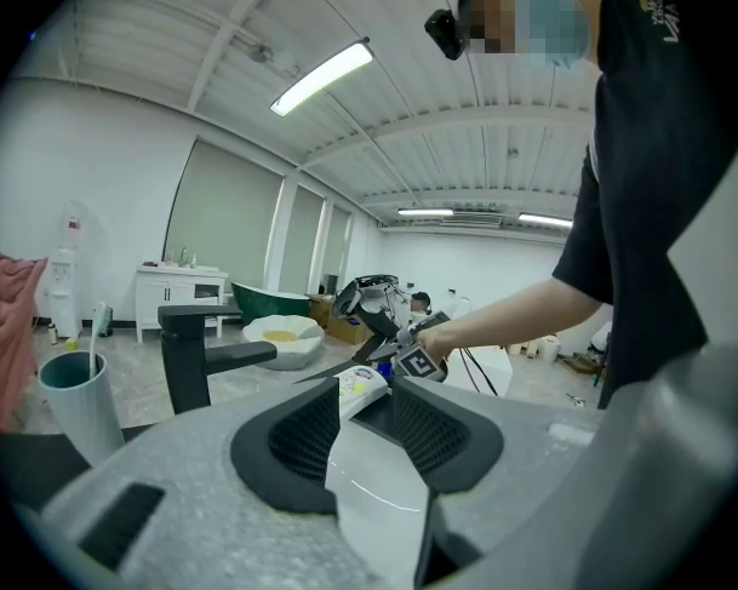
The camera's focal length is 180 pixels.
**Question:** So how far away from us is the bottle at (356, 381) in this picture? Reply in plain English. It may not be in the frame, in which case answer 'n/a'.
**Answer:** Roughly 32 cm from the viewpoint.

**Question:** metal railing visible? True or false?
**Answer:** False.

